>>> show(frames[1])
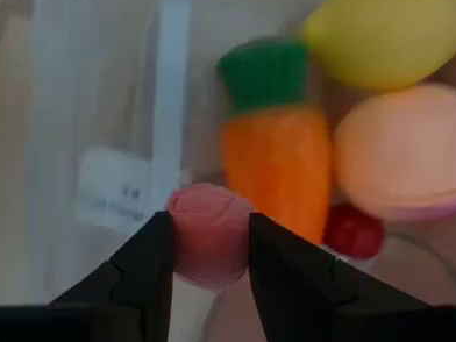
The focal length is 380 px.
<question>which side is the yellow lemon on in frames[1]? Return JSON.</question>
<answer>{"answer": "right"}</answer>
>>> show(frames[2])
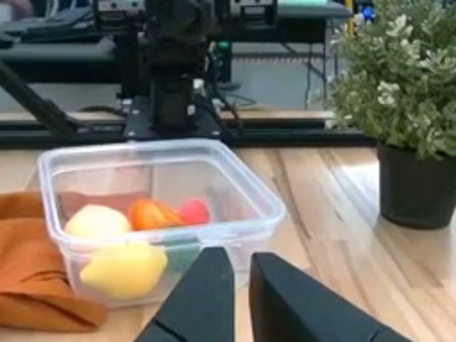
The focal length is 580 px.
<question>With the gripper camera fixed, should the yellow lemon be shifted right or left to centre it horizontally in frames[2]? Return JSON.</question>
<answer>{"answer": "right"}</answer>
